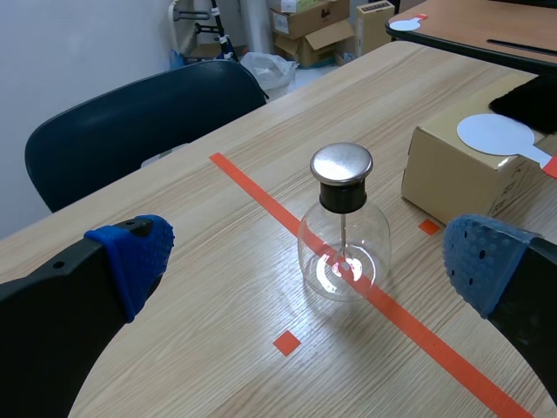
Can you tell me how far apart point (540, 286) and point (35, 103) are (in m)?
1.207

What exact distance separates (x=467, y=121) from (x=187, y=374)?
386mm

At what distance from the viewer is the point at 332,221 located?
0.301 m

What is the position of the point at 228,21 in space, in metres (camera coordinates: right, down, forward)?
(-0.361, -1.339, 2.327)

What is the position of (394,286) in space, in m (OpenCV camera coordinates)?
(0.120, 0.074, 0.360)

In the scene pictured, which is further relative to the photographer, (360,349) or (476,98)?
(476,98)

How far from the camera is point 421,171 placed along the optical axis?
0.391 m

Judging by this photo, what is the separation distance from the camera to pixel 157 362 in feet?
1.103

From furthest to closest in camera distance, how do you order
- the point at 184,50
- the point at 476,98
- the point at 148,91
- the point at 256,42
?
the point at 256,42, the point at 184,50, the point at 148,91, the point at 476,98

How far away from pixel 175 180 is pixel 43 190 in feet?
0.723

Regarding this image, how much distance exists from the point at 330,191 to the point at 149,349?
0.244 meters

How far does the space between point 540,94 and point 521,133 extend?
0.213 ft

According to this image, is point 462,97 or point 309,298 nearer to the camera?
point 309,298

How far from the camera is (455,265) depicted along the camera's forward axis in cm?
9.9

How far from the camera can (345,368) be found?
1.019 feet

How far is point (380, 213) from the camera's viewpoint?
1.065 feet

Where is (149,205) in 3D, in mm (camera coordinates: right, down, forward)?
(-191, -16, 493)

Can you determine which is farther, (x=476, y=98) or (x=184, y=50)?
(x=184, y=50)

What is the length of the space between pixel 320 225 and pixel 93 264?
0.798 ft

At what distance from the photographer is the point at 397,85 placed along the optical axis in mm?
628

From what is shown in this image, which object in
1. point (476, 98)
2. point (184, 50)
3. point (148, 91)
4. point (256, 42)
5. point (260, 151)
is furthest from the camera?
point (256, 42)

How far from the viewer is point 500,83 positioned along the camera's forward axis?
1.340 ft

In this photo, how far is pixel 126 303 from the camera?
0.092m
